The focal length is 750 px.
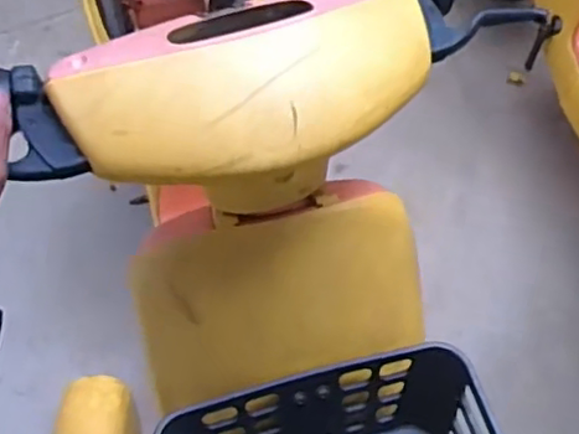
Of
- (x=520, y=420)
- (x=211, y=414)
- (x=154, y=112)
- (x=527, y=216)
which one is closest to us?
(x=154, y=112)

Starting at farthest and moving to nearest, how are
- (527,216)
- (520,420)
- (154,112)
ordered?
(527,216) > (520,420) > (154,112)

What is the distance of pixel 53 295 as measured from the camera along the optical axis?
1356 millimetres

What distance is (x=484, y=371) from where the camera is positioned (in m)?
1.355

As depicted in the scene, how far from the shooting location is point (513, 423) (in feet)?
4.227

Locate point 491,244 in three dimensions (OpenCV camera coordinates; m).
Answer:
(0.417, 0.057, 1.522)

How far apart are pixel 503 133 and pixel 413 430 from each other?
3.506 ft

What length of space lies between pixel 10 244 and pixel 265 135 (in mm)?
897

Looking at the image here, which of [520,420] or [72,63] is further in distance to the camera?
[520,420]

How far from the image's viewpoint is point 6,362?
50.52 inches

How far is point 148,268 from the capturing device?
66.9 cm

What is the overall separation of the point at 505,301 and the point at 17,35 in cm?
119.3

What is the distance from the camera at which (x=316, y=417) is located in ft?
2.385

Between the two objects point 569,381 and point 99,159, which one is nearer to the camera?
point 99,159

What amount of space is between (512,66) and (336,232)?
1.213 metres

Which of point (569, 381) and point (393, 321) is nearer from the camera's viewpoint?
point (393, 321)

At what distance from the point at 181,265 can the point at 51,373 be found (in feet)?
2.516

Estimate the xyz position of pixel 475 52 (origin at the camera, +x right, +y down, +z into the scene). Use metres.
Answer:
(0.435, -0.381, 1.758)

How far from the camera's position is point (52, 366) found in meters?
1.327

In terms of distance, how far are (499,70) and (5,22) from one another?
1.104m

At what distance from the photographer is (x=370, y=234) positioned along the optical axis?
693mm

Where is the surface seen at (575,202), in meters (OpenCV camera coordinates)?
(0.620, -0.031, 1.589)

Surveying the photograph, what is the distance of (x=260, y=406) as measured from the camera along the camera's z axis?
0.696 metres
